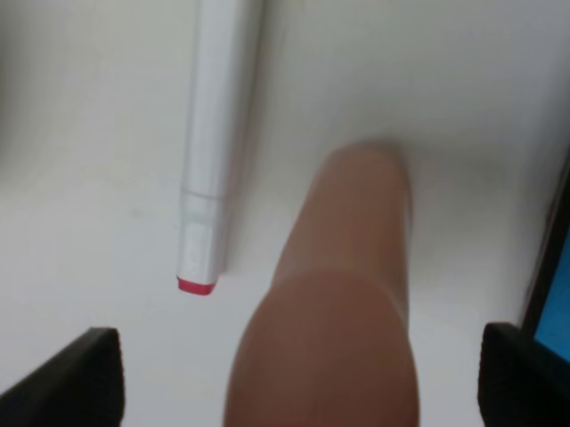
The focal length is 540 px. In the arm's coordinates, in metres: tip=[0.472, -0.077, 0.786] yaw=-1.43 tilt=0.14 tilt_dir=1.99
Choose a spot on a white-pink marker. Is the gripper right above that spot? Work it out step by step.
White-pink marker: at (228, 22)
Where the gripper would land: (321, 239)
Error right in the image ≈ -0.025 m
Error up in the image ≈ 0.065 m
Image right, in the arm's axes = (cos(yaw), sin(yaw)) = (cos(-1.43), sin(-1.43)) = (0.140, -0.990)
Image up, in the arm's axes = (-sin(yaw), cos(yaw)) = (0.990, 0.140)
Move = error right × image right + error up × image up = -0.025 × (0.140, -0.990) + 0.065 × (0.990, 0.140) = (0.061, 0.034) m
Target = tip + move = (0.472, -0.077) + (0.061, 0.034) = (0.533, -0.043) m
Length of the move = √(0.061² + 0.034²) = 0.070 m
Lined up (within 0.02 m)? 0.070 ≥ 0.02, so no
